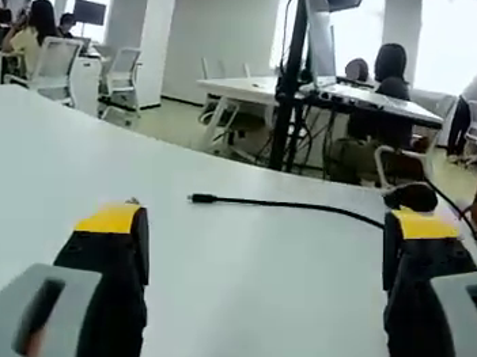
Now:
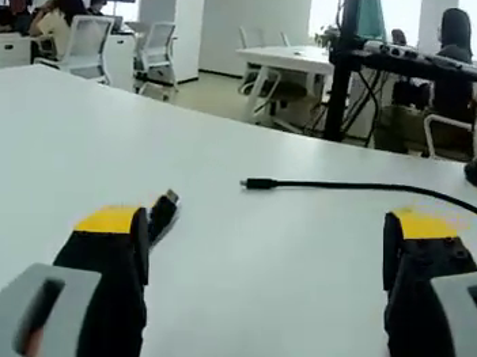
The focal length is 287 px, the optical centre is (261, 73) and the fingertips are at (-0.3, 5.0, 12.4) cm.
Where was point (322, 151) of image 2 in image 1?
[273, 178]
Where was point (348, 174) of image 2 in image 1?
[295, 196]
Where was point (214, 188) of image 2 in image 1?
[172, 201]
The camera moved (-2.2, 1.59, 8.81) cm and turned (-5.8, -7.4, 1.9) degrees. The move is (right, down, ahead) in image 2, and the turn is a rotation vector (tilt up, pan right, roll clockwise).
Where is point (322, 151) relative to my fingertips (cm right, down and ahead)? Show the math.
In image 1: (273, 178)
Lens distortion: too large to triangulate
Estimated depth ≈ 37.4 cm
Right of the camera ≈ 8.3 cm
Down from the camera ≈ 10.5 cm
Offset = (right, down, depth) - fingertips = (8.3, 10.5, 37.4) - (-0.3, 5.0, 12.4) = (8.6, 5.5, 25.0) cm
Is that point where the fingertips would close? no
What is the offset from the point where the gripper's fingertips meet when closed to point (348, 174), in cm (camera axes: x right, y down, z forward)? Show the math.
In image 1: (295, 196)
Lens distortion: too large to triangulate
Estimated depth ≈ 31.0 cm
Right of the camera ≈ 10.2 cm
Down from the camera ≈ 11.7 cm
Offset = (right, down, depth) - fingertips = (10.2, 11.7, 31.0) - (-0.3, 5.0, 12.4) = (10.5, 6.7, 18.6) cm
Is that point where the fingertips would close? no
